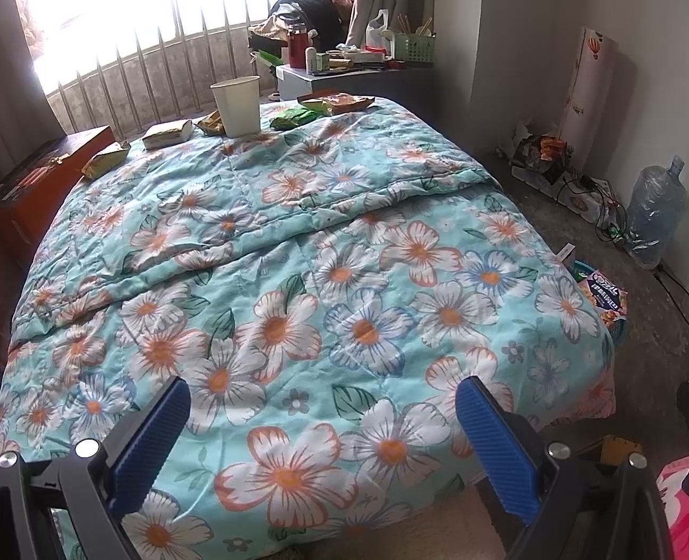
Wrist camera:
pixel (x=196, y=333) depth from viewpoint (cm) = 22.1
pixel (x=310, y=485) depth from viewpoint (cm) = 15.4
pixel (x=204, y=180) depth from viewpoint (cm) = 34.4
pixel (x=406, y=218) depth from viewpoint (cm) = 30.9
pixel (x=448, y=224) depth from viewpoint (cm) = 30.1
pixel (x=581, y=135) depth from viewpoint (cm) = 107.6
pixel (x=128, y=210) camera range (cm) = 31.0
